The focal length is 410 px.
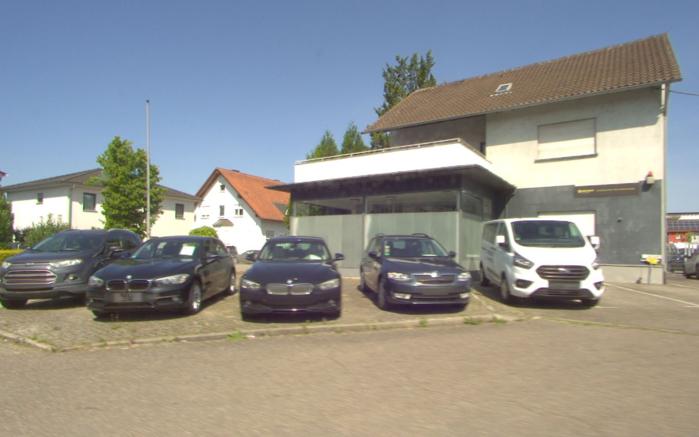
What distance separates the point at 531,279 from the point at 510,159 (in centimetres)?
914

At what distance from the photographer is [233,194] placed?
46.4 meters

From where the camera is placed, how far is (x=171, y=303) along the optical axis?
22.3ft

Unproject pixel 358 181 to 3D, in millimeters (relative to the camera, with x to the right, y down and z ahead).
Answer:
(341, -1304, 15060)

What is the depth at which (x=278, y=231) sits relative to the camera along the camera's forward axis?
46.3m

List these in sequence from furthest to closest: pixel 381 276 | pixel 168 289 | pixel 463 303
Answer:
pixel 381 276
pixel 463 303
pixel 168 289

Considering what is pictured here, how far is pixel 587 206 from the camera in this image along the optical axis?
1465 centimetres

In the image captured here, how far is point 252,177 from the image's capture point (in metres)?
51.2

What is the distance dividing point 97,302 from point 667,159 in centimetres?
1668

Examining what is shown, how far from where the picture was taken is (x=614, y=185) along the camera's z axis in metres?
14.2

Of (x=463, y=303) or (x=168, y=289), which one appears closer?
(x=168, y=289)

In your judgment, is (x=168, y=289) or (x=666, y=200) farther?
(x=666, y=200)

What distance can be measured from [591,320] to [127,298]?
26.7ft

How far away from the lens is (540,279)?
27.1 ft

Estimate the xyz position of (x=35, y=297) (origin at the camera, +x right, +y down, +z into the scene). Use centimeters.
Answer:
(-605, 147, 785)

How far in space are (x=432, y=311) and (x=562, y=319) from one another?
7.90 ft

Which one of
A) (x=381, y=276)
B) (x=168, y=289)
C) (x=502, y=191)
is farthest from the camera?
(x=502, y=191)

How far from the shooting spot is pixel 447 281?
288 inches

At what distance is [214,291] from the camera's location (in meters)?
9.45

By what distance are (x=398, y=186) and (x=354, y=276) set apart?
3733 mm

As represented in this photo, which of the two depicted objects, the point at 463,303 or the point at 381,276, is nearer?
the point at 463,303

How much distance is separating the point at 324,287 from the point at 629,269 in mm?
12261

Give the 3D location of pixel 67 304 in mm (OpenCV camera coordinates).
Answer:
(-6086, 1787, 8778)
